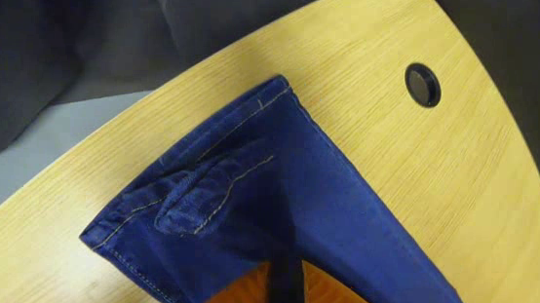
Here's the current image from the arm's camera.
Pick the farther one: the jeans @ column 289, row 202 or the tabletop @ column 444, row 163. Answer in a sentence. Of the two, the jeans @ column 289, row 202 and the tabletop @ column 444, row 163, the farther is the tabletop.
How do the point at column 361, row 277 and the point at column 501, row 125 compare, which is closer to the camera? Answer in a sentence. Between the point at column 361, row 277 and the point at column 501, row 125, the one more in the foreground is the point at column 361, row 277.
So how far away from us is the point at column 89, row 254 in this picture? Answer in a sentence. From the lens, the point at column 89, row 254 is about 19.7 centimeters away.
Verify: the point at column 121, row 301 has smaller depth from the camera than the point at column 162, row 34. yep
The point at column 485, row 280 further away than the point at column 250, row 168? yep
